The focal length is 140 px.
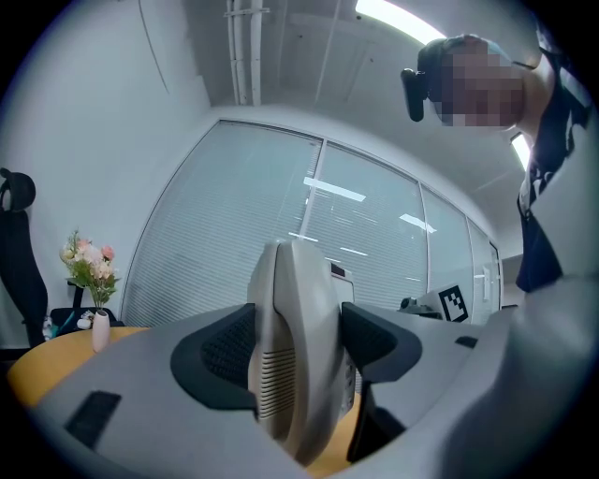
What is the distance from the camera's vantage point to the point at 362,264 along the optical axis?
0.889m

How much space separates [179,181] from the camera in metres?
0.884

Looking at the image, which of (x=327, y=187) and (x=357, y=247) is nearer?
(x=357, y=247)

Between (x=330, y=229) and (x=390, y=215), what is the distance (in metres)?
0.576

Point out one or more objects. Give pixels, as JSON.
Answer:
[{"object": "handset", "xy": [299, 355]}]

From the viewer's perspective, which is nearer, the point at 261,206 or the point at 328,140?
the point at 261,206

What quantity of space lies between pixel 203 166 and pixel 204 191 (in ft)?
0.841

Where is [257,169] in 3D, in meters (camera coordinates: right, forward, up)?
(-0.312, 0.997, 0.518)

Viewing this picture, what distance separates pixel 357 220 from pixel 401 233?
0.428 meters

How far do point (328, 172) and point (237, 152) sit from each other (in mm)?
778

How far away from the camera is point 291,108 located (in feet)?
4.258

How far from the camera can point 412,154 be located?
1.420 metres

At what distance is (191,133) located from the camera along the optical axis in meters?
1.016

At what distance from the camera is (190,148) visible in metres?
0.963

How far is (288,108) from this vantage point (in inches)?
51.14

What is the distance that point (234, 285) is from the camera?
2.453 feet

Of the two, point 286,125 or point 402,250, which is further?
point 286,125

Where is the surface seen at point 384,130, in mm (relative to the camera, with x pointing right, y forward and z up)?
(1159, 1474, 1457)
